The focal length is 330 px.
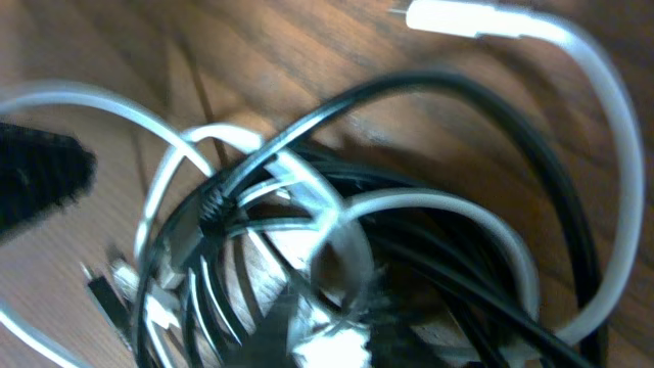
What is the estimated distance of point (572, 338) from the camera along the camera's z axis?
0.081m

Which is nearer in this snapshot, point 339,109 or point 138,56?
point 339,109

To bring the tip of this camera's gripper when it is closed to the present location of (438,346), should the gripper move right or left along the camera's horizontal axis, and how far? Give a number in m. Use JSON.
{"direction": "right", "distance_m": 0.032}

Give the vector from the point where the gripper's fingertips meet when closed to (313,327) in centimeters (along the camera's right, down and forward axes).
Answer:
(-0.3, 0.8, 0.4)

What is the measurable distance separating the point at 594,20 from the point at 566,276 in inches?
2.35

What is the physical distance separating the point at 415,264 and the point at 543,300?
0.034m

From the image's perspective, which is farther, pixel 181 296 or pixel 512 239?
pixel 181 296

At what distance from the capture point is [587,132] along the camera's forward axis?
7.6cm

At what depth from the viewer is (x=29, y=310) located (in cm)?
15.5

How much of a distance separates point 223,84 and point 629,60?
0.105 metres

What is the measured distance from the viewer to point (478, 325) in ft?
0.271

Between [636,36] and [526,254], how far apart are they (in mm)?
54

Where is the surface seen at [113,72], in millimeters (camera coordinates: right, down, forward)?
(-77, -41, 121)

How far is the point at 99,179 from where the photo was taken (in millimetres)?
129

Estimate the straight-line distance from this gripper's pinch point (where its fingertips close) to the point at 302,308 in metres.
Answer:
0.007

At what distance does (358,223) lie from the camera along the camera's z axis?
8.6 centimetres

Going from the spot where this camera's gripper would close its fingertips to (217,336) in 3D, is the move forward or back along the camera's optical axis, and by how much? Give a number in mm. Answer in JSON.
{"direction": "forward", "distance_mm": 17}

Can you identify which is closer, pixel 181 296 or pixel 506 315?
pixel 506 315

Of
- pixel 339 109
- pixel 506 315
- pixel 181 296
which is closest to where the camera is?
pixel 506 315

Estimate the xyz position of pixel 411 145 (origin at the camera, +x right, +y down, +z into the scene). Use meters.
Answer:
(0.024, -0.010, 0.090)

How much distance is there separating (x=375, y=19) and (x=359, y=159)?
0.038 m

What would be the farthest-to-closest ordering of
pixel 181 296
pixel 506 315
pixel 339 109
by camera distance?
pixel 181 296 > pixel 339 109 > pixel 506 315

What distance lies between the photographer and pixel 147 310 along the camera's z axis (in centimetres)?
12.0

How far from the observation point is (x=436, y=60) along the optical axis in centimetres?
8.5

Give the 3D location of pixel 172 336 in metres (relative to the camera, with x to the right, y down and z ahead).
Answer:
(-0.056, 0.057, 0.122)

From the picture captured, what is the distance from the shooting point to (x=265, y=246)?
0.105 m

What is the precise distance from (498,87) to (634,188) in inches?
1.48
